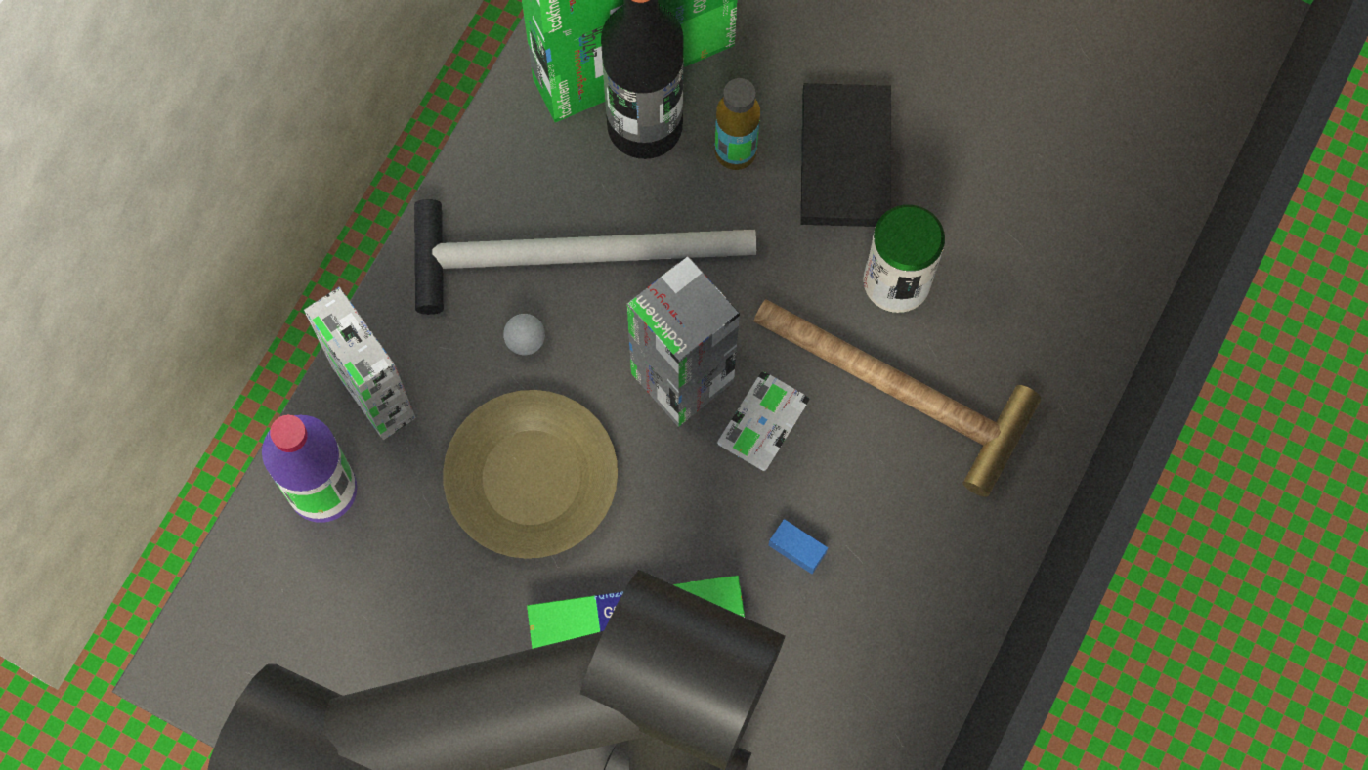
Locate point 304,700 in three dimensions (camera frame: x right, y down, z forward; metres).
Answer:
(-0.260, 0.216, 1.451)

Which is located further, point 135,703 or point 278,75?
point 278,75

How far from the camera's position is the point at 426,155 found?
9.906 feet

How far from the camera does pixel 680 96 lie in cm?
203.3

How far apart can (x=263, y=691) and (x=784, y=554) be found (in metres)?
0.660

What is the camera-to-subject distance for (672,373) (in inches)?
74.49

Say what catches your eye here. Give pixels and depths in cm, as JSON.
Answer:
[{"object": "can", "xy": [903, 258], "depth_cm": 195.2}, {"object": "bottle", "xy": [309, 467], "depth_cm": 186.1}]

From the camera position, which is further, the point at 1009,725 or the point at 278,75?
the point at 278,75

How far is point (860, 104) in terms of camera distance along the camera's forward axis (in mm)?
2109

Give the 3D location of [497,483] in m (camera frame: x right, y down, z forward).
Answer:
(-0.176, 0.093, 2.007)

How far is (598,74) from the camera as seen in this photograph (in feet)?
6.792

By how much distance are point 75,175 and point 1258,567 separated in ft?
5.299

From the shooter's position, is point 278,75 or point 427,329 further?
point 278,75

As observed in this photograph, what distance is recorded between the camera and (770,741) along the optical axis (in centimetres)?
193.8

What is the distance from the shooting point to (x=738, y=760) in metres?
1.801

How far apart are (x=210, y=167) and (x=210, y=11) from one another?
0.247m

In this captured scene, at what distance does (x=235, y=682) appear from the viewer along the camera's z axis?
1952 mm

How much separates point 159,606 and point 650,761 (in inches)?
55.99
